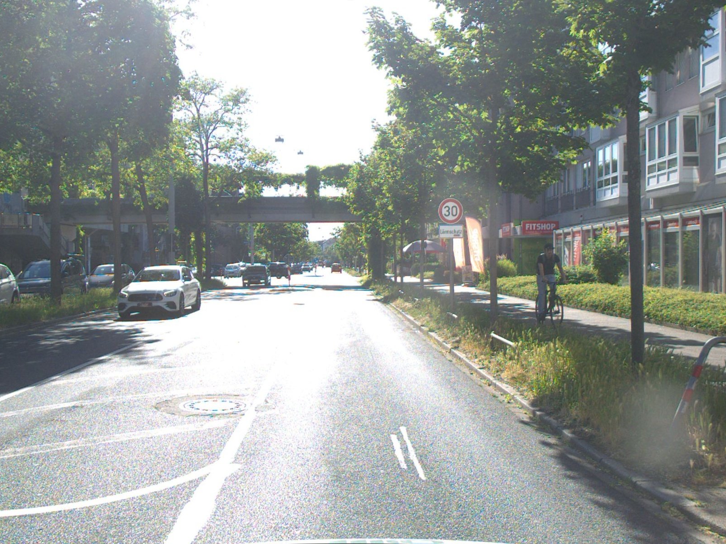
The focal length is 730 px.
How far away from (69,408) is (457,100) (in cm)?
802

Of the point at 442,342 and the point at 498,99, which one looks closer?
the point at 498,99

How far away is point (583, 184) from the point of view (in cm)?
3907

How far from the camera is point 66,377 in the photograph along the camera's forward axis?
1010 centimetres

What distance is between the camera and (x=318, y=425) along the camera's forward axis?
23.5 feet

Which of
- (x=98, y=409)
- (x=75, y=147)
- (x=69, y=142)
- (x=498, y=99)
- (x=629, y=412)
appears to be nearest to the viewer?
(x=629, y=412)

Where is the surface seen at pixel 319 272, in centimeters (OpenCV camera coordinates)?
(-470, 1, 7880)

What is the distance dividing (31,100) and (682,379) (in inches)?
932

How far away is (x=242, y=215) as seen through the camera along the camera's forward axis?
5531 cm

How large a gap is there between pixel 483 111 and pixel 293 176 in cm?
4568

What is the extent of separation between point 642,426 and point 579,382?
2.22m

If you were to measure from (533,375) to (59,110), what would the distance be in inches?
693

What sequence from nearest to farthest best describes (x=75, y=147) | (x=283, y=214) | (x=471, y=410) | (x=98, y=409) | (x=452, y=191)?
1. (x=98, y=409)
2. (x=471, y=410)
3. (x=452, y=191)
4. (x=75, y=147)
5. (x=283, y=214)

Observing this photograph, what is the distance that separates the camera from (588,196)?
38.1 metres

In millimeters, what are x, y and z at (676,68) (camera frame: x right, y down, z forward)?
(3234, -1999, 7611)

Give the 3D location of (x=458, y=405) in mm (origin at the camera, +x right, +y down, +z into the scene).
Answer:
(1100, 1466, 8431)

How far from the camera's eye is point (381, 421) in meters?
7.48

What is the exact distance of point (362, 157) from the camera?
39.9 metres

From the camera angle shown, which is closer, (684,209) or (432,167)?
(432,167)

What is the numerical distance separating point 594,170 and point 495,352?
27.6 metres

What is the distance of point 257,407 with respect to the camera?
8.07 metres

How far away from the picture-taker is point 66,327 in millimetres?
19282

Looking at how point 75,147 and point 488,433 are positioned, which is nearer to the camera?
point 488,433
